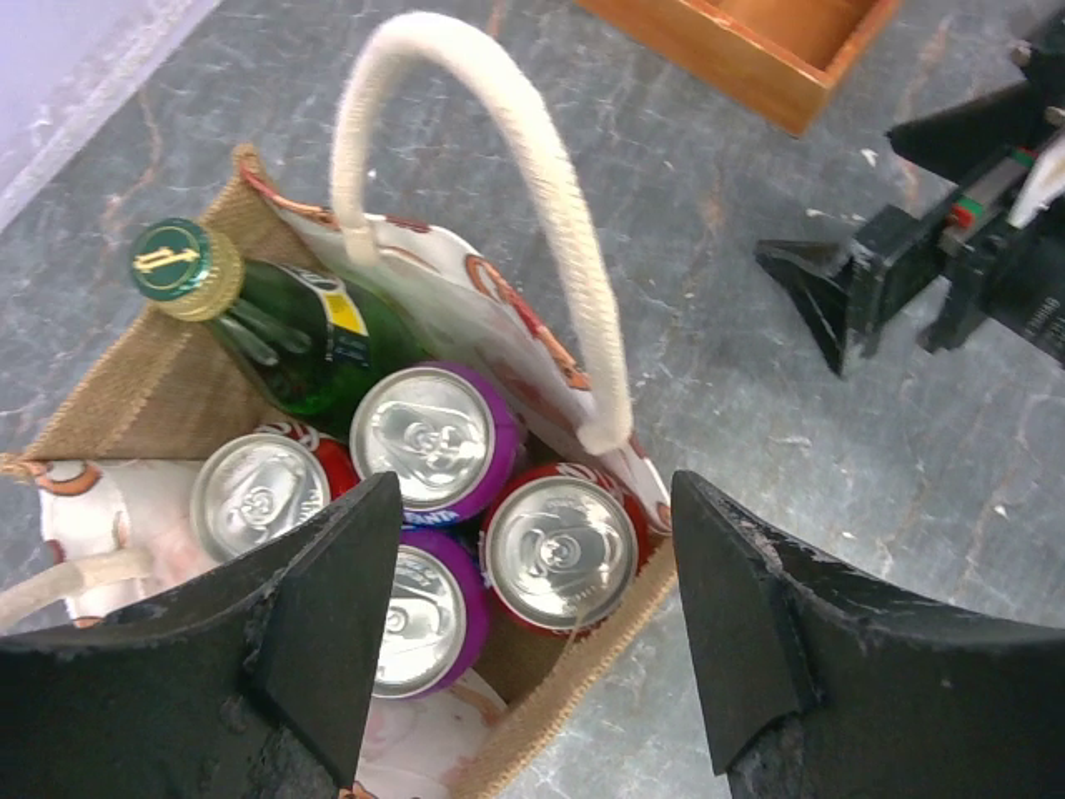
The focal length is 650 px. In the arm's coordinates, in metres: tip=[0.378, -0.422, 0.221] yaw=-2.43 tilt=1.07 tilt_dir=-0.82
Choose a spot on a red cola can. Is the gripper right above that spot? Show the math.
Red cola can: at (563, 533)
Going straight down, the gripper lands at: (556, 497)
Error right in the image: about 0.002 m
Error up in the image: about -0.013 m
Image right, in the arm's axes = (cos(yaw), sin(yaw)) = (cos(-2.43), sin(-2.43)) = (-0.757, -0.653)
Image up, in the arm's axes = (-sin(yaw), cos(yaw)) = (0.653, -0.757)
Move = error right * image right + error up * image up = 0.002 * (-0.757, -0.653) + (-0.013) * (0.653, -0.757) = (-0.010, 0.009) m
Target = tip + move = (0.378, -0.422) + (-0.010, 0.009) = (0.368, -0.413) m
Length of the move = sqrt((-0.010)^2 + 0.009^2) = 0.013 m
Lined up (within 0.02 m)? 0.013 < 0.02, so yes
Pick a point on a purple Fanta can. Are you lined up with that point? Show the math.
Purple Fanta can: at (438, 606)
Going straight down, the gripper lands at: (556, 497)
Error right in the image: about -0.043 m
Error up in the image: about -0.038 m
Image right, in the arm's axes = (cos(yaw), sin(yaw)) = (cos(-2.43), sin(-2.43)) = (-0.757, -0.653)
Image up, in the arm's axes = (-sin(yaw), cos(yaw)) = (0.653, -0.757)
Move = error right * image right + error up * image up = -0.043 * (-0.757, -0.653) + (-0.038) * (0.653, -0.757) = (0.008, 0.057) m
Target = tip + move = (0.378, -0.422) + (0.008, 0.057) = (0.386, -0.365) m
Length of the move = sqrt(0.008^2 + 0.057^2) = 0.058 m
Lined up (within 0.02 m)? 0.058 >= 0.02, so no
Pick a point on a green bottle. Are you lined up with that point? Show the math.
Green bottle: at (308, 333)
Going straight down, the gripper lands at: (556, 497)
Error right in the image: about -0.087 m
Error up in the image: about 0.059 m
Image right, in the arm's axes = (cos(yaw), sin(yaw)) = (cos(-2.43), sin(-2.43)) = (-0.757, -0.653)
Image up, in the arm's axes = (-sin(yaw), cos(yaw)) = (0.653, -0.757)
Move = error right * image right + error up * image up = -0.087 * (-0.757, -0.653) + 0.059 * (0.653, -0.757) = (0.104, 0.012) m
Target = tip + move = (0.378, -0.422) + (0.104, 0.012) = (0.482, -0.410) m
Length of the move = sqrt(0.104^2 + 0.012^2) = 0.105 m
Lined up (within 0.02 m)? 0.105 >= 0.02, so no
